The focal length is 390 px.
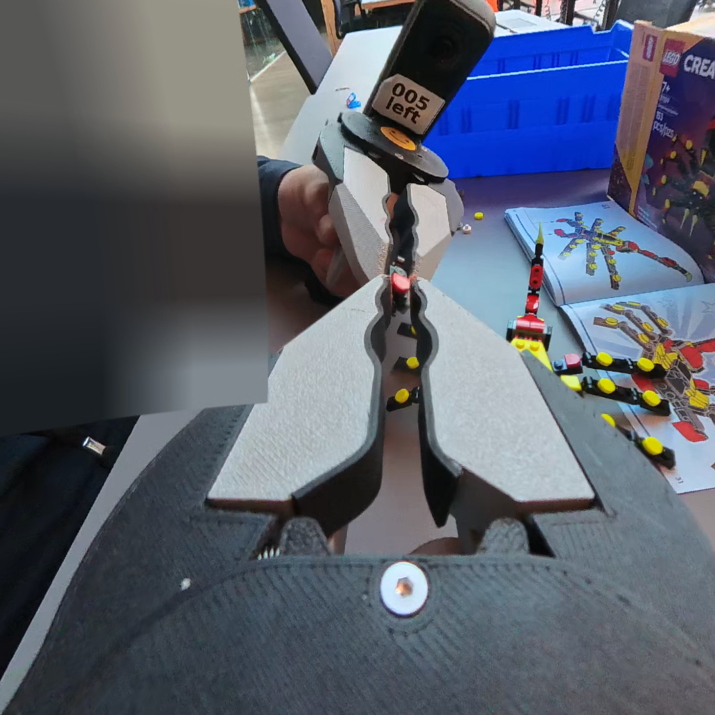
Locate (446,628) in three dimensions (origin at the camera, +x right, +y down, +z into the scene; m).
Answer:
(0.011, 0.031, 0.049)

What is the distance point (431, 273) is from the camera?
0.17 metres

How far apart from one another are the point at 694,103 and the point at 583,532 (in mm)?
297

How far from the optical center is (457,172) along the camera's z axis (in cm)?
41.3

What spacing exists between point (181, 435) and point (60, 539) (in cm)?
30.8

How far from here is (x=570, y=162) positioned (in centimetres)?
37.7

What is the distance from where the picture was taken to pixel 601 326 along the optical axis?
232 mm

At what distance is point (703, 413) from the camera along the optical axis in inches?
7.43

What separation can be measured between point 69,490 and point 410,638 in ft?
1.14

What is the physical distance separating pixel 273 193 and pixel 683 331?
0.29 meters

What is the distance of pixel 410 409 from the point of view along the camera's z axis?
0.23 meters

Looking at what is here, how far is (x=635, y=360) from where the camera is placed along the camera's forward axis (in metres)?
0.22

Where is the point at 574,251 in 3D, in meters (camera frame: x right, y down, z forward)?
(0.168, -0.083, 0.277)

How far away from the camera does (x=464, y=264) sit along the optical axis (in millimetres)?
313

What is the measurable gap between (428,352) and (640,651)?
0.235 ft

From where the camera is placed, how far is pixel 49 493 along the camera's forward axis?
31.1 centimetres

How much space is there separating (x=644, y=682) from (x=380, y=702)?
28 millimetres

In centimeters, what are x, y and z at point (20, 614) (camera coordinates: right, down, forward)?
(-20.8, 15.8, 29.8)
